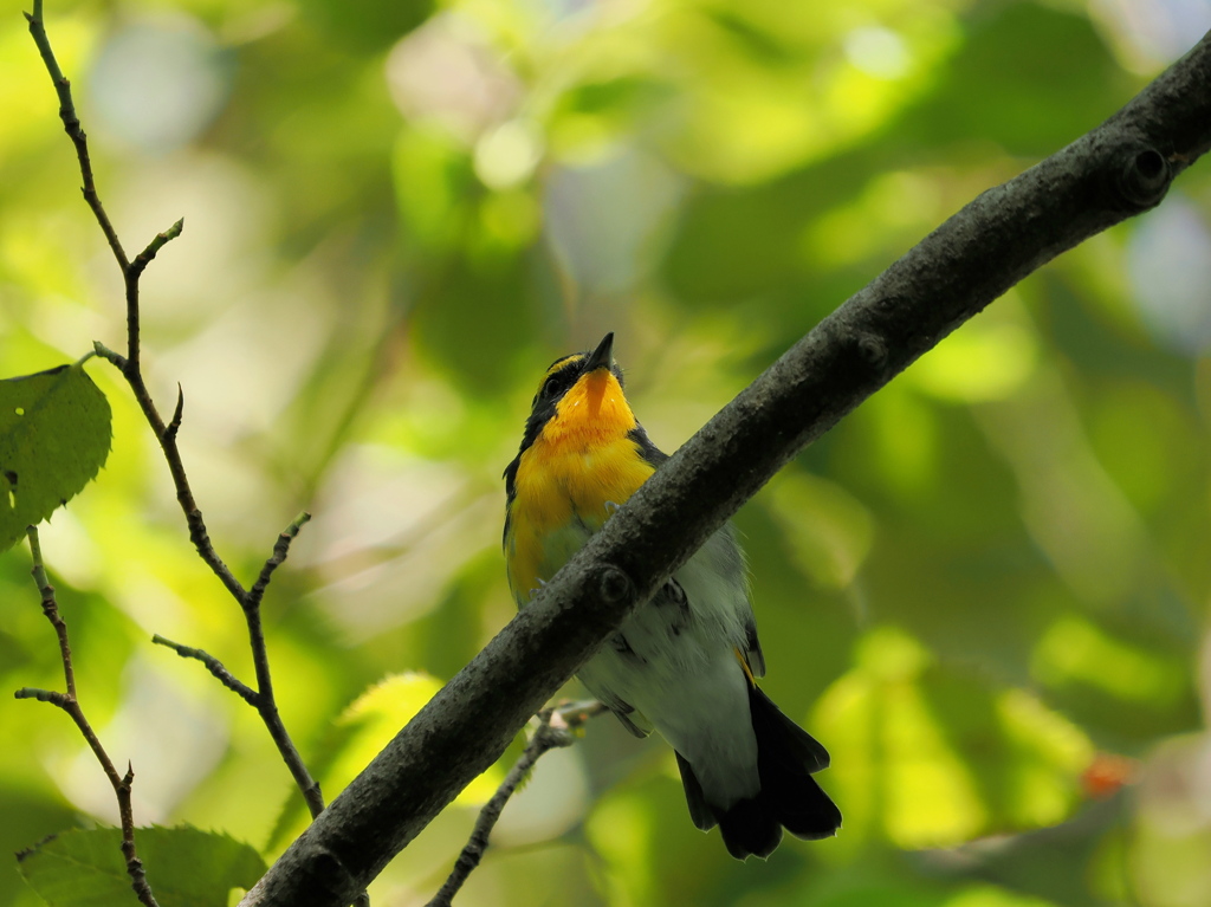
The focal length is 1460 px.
* **camera range to the serrated green leaf located at <162, 862> (millimetres):** 328
* **the thin bare twig located at <86, 729> observed depth (millimetres):** 315
* **dist the thin bare twig located at <86, 729> to the serrated green leaf located at <162, 862> (millimetres):** 37
